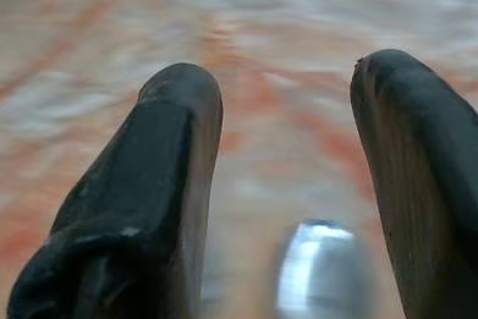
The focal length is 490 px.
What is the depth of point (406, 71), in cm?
8.3
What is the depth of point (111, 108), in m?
0.331
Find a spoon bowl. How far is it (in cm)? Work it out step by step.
Pixel: (320, 289)
Edge pixels: (276, 288), (371, 296)
Size in the image = √((371 - 276)² + (296 - 288)²) = 95 px
Physical size ≈ 3.6 cm
Distance = focal length · physical size / size in the image = 490 · 3.6 / 95 = 18.6 cm
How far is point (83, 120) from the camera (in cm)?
32.2
